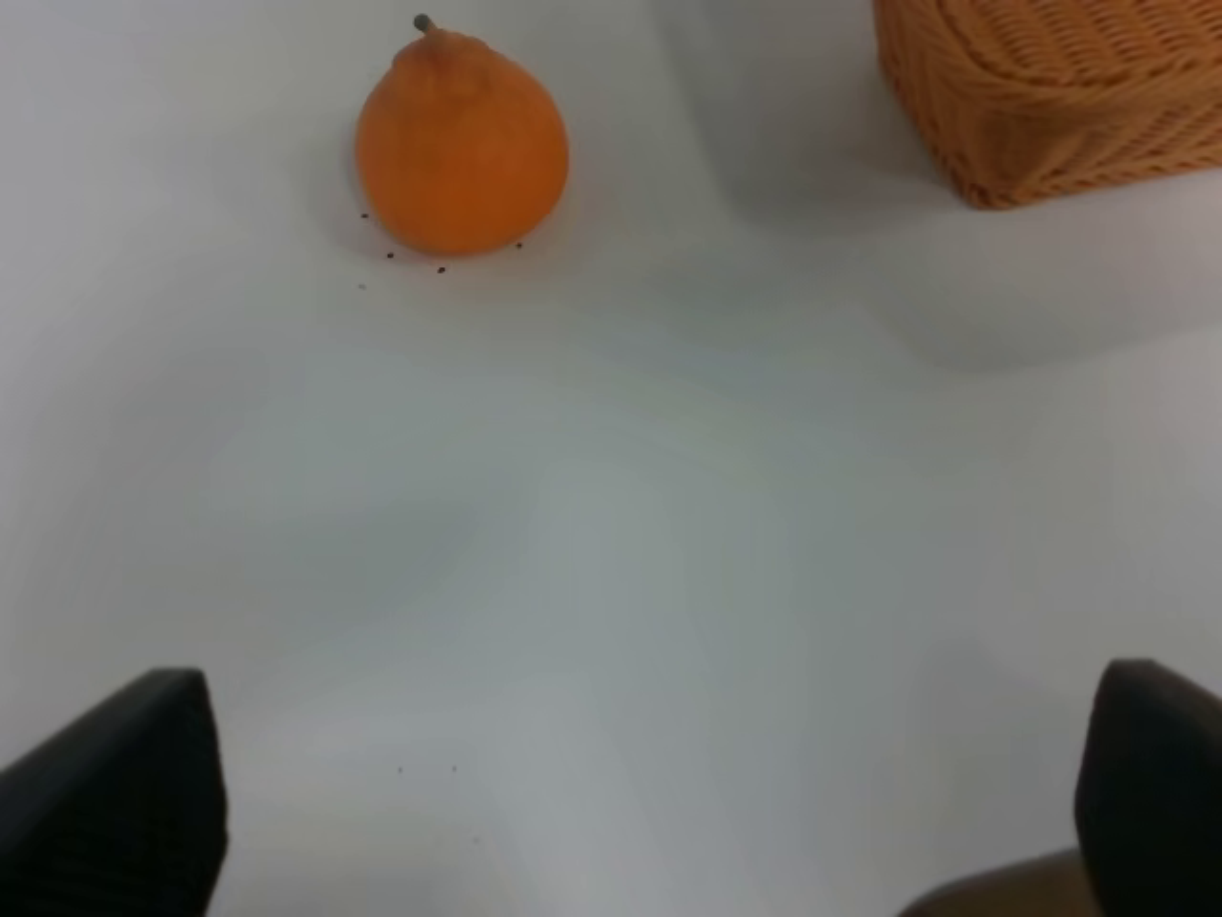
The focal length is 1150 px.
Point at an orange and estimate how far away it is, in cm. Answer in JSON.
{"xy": [461, 146], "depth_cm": 42.4}
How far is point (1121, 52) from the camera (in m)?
0.383
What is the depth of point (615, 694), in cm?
37.0
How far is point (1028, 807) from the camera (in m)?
0.117
